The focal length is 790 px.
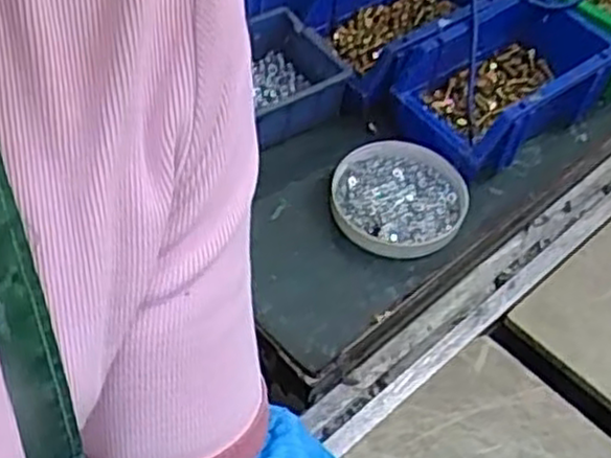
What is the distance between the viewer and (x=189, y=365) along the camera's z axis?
0.259 meters

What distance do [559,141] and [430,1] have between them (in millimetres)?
170

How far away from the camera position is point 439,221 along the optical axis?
616mm

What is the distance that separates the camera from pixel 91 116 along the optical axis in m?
0.197

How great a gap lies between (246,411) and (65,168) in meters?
0.127

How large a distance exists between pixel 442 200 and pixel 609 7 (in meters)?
0.232

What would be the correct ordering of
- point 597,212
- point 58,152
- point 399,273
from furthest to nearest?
point 597,212, point 399,273, point 58,152

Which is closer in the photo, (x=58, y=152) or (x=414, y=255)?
(x=58, y=152)

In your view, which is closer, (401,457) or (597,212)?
(401,457)

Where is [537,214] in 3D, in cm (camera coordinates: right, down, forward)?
(18.8, -0.9, 66.1)

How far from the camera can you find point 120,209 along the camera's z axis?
0.678 ft

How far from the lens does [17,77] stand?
0.190 metres

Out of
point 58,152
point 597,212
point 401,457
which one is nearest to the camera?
point 58,152

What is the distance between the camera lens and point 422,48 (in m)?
0.642

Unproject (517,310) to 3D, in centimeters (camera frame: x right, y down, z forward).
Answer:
(16.0, 6.4, 60.8)

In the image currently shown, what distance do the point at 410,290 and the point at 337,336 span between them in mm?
75

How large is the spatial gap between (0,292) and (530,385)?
44.9 cm

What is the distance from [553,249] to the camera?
64.6 centimetres

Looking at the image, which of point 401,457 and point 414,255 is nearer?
point 401,457

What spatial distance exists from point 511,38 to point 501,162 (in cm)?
12.7

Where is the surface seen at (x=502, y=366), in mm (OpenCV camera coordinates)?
(141, 101, 572)

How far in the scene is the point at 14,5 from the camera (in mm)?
189

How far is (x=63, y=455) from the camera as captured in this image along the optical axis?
0.708 feet
